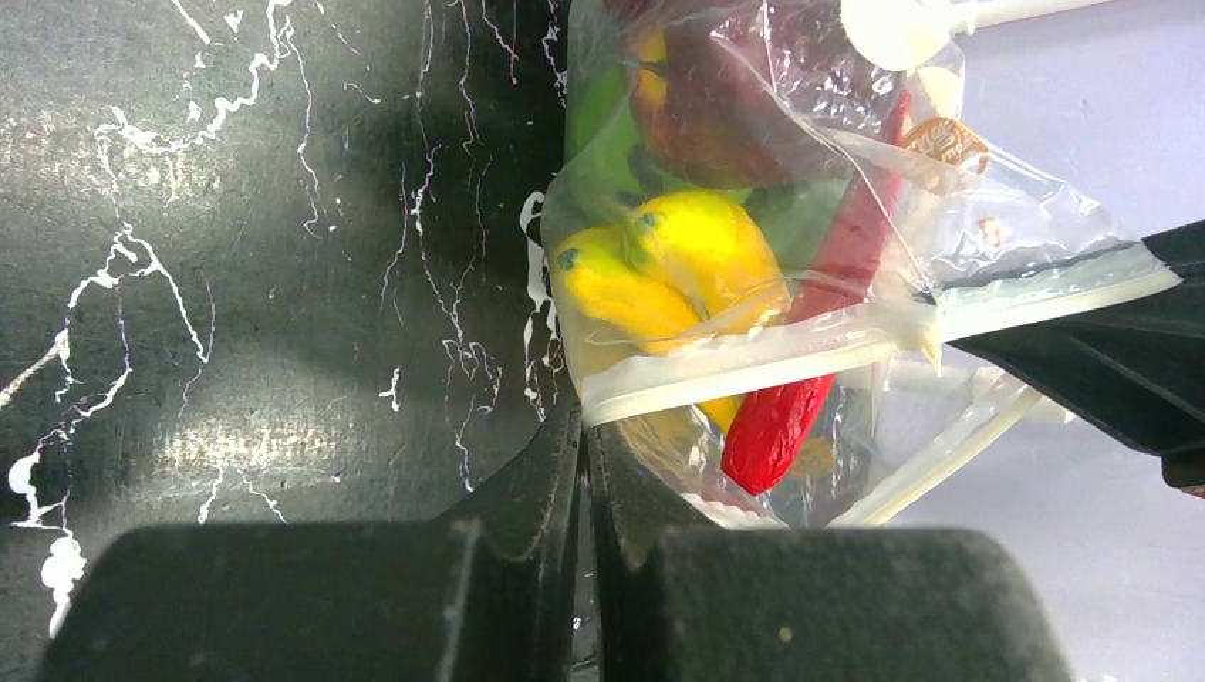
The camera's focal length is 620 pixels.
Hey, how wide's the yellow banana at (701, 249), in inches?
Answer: 1 in wide.
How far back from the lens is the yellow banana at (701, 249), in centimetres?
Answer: About 16 cm from the camera.
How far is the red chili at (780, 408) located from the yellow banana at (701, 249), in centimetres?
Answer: About 12 cm.
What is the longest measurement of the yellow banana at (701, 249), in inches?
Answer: Around 2 in, longest side.
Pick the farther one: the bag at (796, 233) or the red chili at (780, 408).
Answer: The red chili is deeper.
